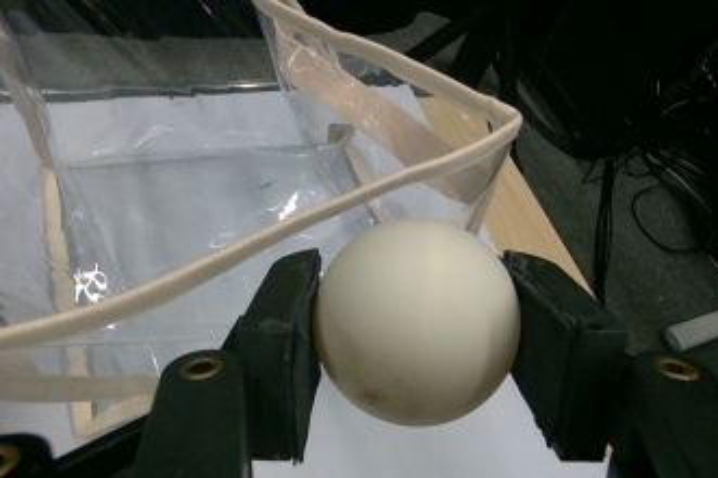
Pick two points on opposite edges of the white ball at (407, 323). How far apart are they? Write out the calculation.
True size ≈ 3.7 cm
Endpoints: (317, 323), (519, 323)
Size in the image = 519 - 317 = 202 px
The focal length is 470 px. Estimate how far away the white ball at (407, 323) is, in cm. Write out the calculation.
Depth = focal length * true size / size in the image = 470 * 3.7 / 202 = 8.6 cm
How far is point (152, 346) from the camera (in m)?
0.311
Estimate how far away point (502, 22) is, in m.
1.276
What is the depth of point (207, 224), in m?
0.366
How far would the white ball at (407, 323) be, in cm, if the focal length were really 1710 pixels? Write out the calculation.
Depth = focal length * true size / size in the image = 1710 * 3.7 / 202 = 31.3 cm
